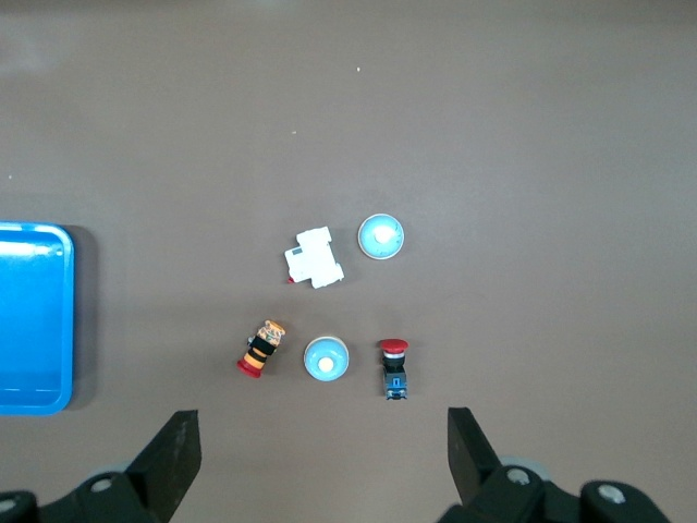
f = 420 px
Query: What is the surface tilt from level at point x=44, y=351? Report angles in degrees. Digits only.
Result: 1
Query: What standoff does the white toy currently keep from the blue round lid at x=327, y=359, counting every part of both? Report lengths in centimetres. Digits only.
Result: 7.2
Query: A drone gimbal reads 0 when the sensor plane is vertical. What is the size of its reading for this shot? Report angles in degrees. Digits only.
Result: 88
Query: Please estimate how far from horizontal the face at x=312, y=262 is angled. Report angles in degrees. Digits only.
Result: 0
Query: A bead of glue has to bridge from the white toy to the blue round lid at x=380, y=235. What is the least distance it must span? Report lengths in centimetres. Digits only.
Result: 3.6
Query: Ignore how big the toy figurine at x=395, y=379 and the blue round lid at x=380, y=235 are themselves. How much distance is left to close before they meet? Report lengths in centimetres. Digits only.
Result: 11.4
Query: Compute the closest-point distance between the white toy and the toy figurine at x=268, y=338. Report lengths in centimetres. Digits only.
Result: 6.3
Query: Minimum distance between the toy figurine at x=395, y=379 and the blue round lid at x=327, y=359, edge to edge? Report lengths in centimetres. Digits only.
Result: 4.5
